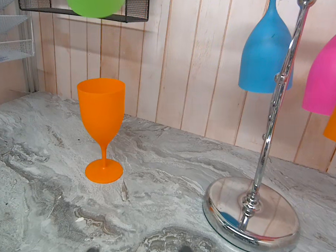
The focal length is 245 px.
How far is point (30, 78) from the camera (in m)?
0.889
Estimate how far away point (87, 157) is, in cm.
53.0
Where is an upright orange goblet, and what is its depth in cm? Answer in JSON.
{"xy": [102, 117], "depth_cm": 40.4}
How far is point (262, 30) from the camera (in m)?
0.385
